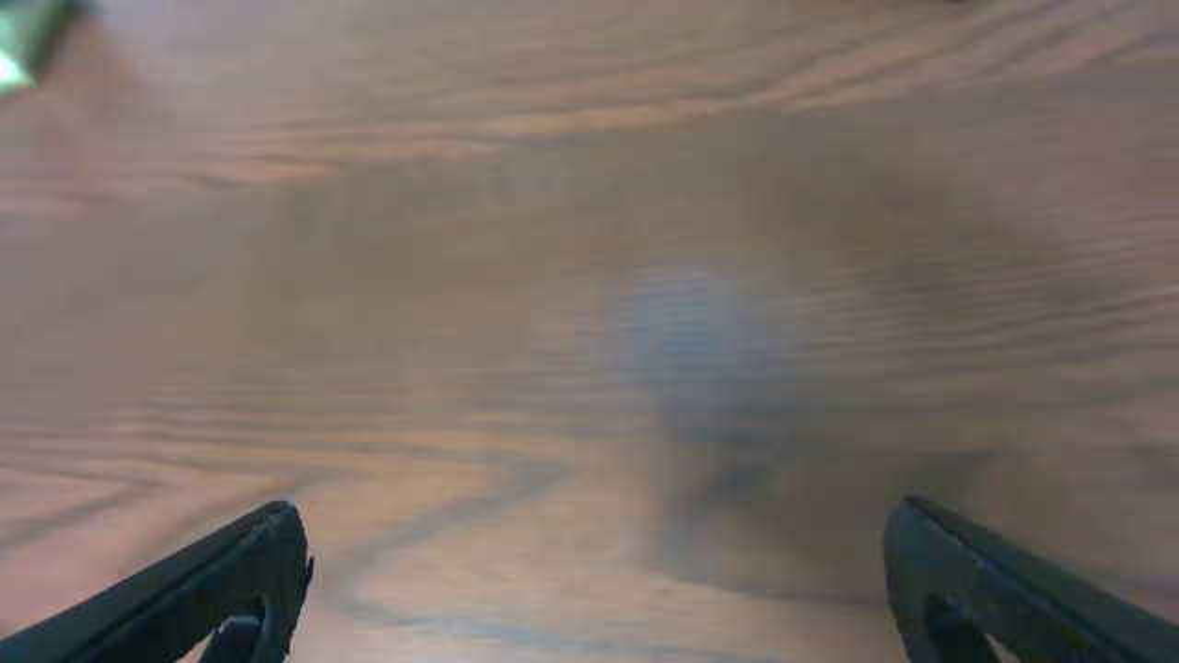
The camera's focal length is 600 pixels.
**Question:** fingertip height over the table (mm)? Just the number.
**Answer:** 140

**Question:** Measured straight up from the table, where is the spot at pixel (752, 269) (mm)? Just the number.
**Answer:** 0

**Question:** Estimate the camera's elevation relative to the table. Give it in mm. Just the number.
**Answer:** 238

